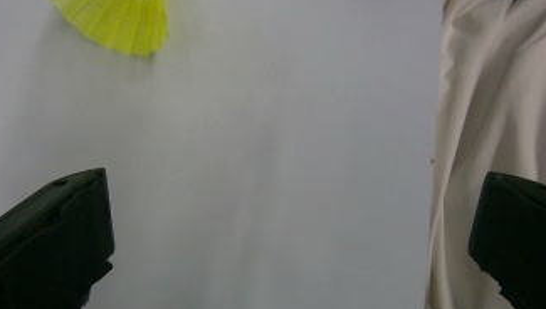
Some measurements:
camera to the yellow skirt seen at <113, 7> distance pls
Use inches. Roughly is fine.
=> That's 8 inches.
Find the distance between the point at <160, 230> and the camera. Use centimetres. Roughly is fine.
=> It's roughly 20 centimetres from the lens.
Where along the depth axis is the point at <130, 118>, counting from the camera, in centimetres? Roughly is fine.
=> Estimated at 21 centimetres.
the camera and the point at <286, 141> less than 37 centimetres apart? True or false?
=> True.
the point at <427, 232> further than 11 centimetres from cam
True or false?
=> True.
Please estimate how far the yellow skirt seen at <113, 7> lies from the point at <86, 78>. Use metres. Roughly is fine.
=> approx 0.04 metres
